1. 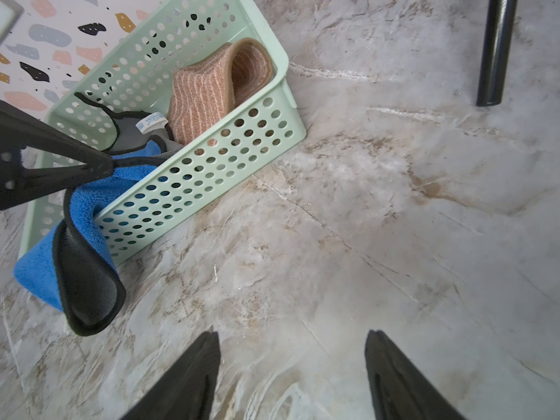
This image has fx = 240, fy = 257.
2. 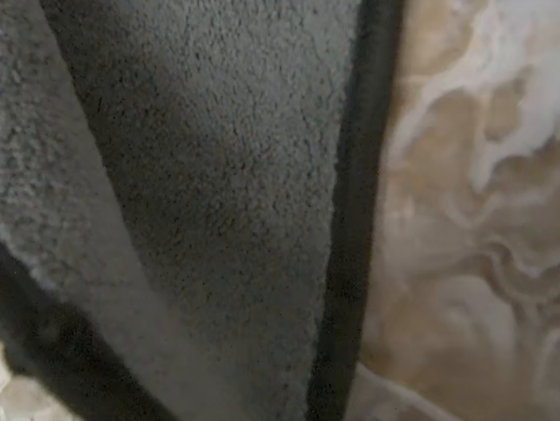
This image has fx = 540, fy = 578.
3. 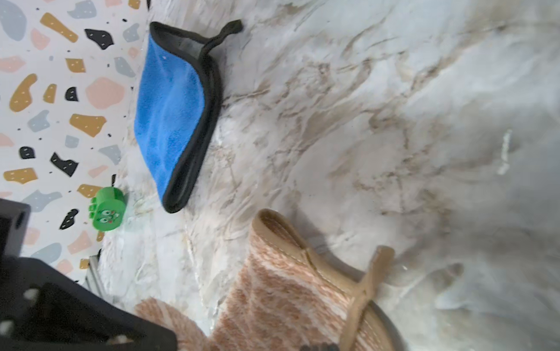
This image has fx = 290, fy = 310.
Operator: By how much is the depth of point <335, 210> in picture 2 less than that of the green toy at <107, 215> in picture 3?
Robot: 15.6 inches
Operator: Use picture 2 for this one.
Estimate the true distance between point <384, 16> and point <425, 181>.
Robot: 1.2 inches
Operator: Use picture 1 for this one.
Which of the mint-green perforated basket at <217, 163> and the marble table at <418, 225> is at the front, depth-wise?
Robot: the marble table
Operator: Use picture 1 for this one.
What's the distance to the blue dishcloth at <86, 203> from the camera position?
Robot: 9.0 inches
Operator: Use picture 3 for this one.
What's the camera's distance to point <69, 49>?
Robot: 23.4 inches
